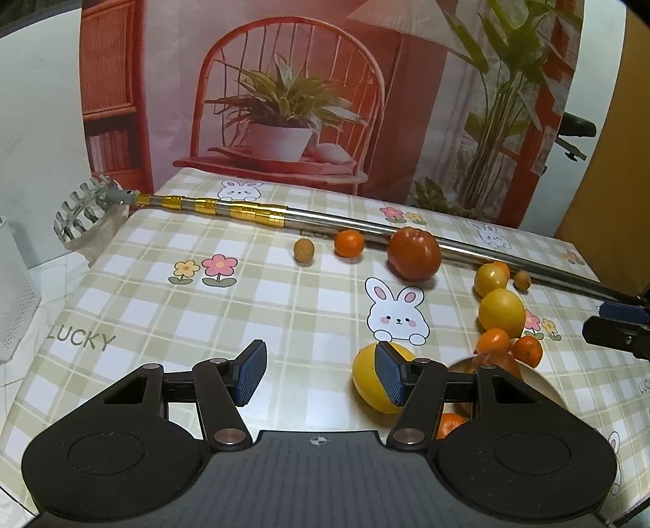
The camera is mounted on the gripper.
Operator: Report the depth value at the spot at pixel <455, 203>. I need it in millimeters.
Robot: Around 719 mm.
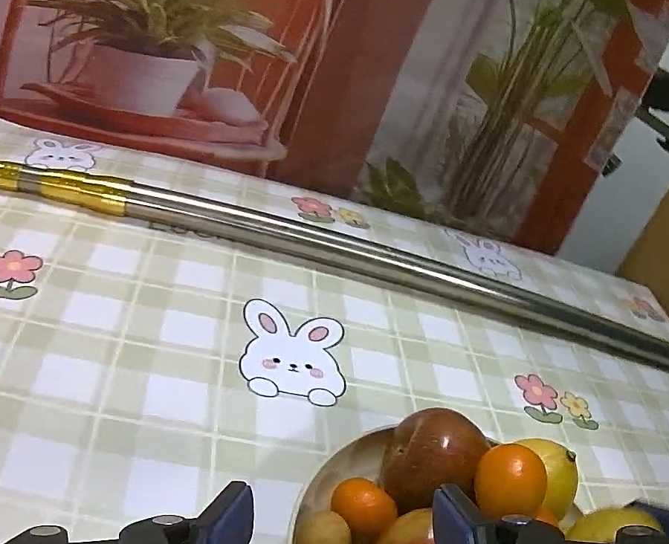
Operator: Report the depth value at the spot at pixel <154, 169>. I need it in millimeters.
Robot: Around 515 mm.
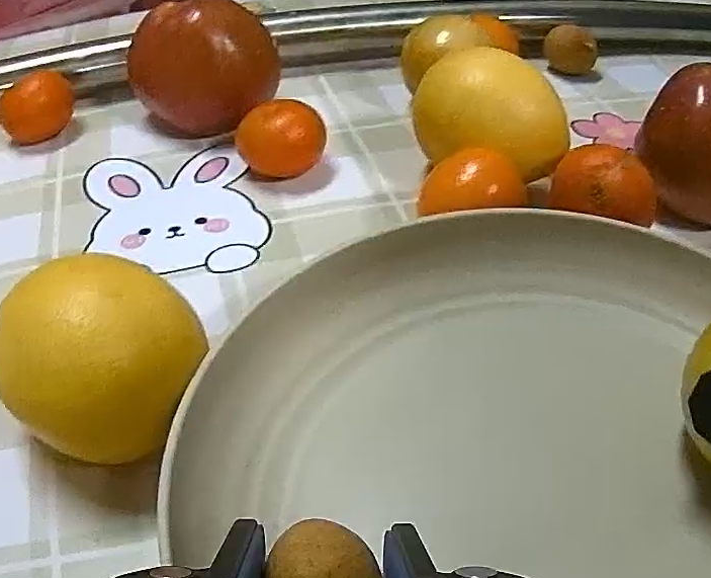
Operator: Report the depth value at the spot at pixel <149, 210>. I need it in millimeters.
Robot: Around 284 mm.
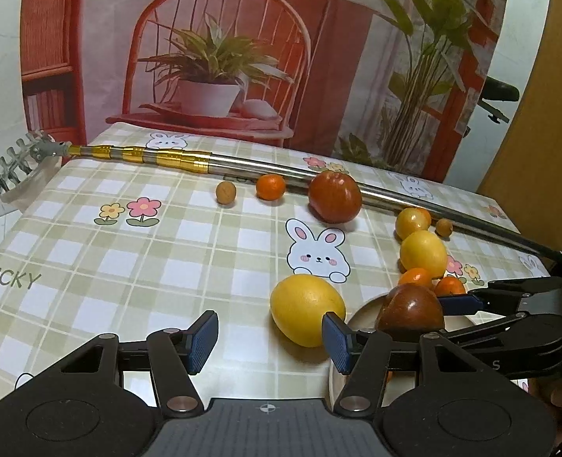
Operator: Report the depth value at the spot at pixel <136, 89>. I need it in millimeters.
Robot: Around 558 mm.
